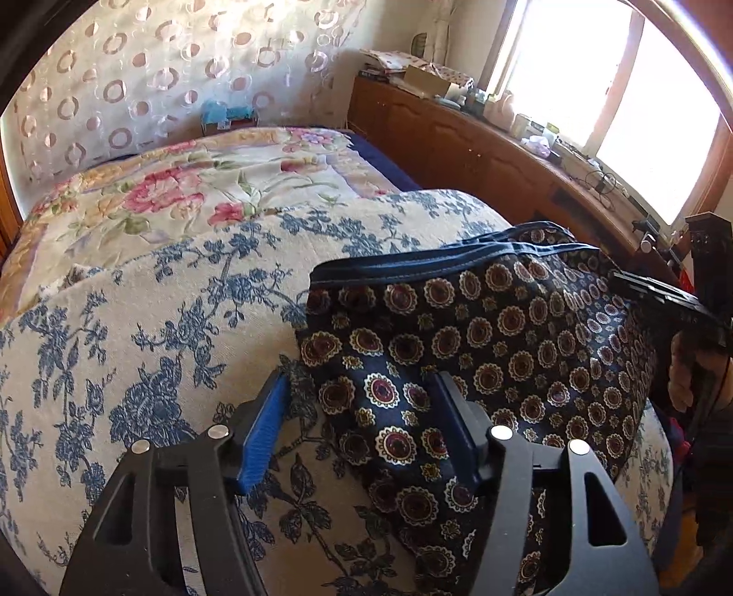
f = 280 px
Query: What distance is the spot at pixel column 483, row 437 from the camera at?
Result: 0.071 metres.
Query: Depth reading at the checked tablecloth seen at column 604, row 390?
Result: No checked tablecloth in this image.
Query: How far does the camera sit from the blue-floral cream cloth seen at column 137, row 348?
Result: 0.108 metres.
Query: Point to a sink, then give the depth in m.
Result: Not visible.
